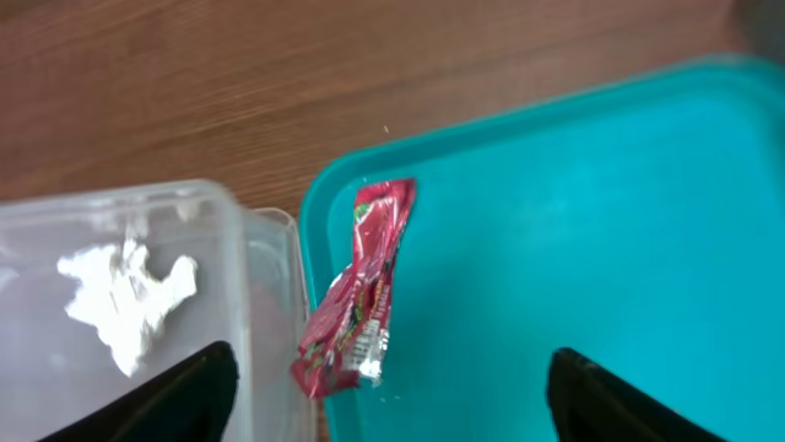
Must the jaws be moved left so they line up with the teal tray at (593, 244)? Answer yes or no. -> No
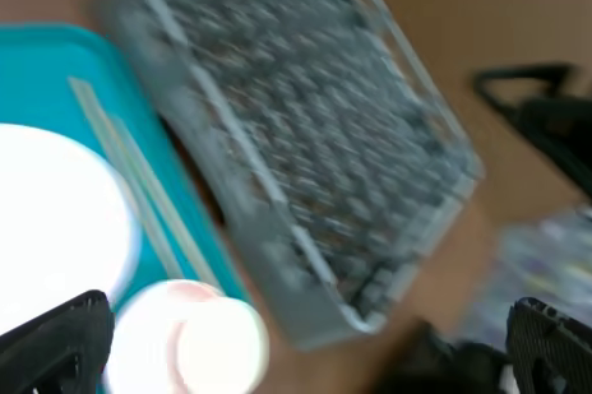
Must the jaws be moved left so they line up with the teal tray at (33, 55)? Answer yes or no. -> Yes
